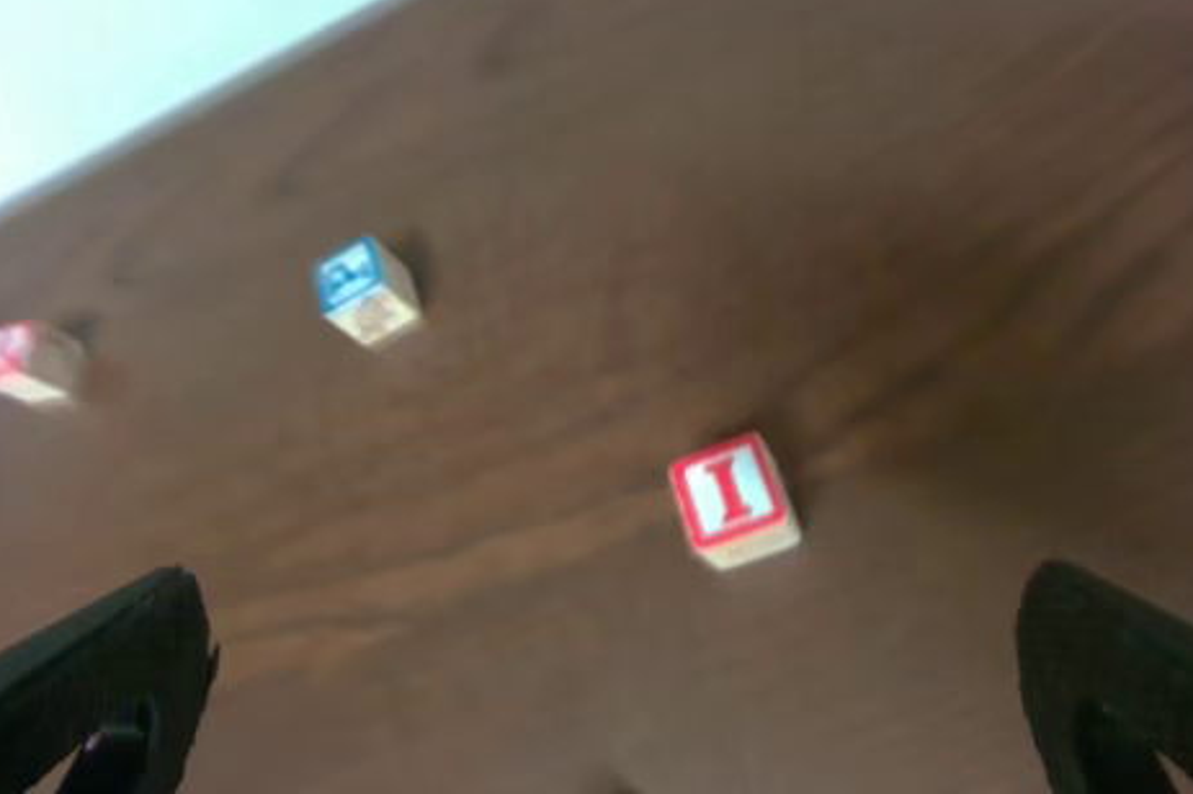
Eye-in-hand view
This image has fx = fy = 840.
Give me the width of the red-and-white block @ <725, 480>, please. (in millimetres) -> Roughly 31 mm.
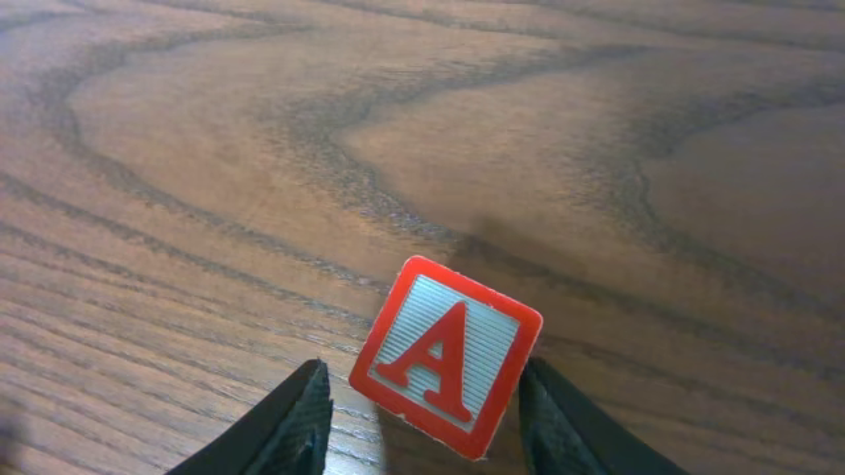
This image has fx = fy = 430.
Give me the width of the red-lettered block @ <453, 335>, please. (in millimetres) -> Roughly 28 mm.
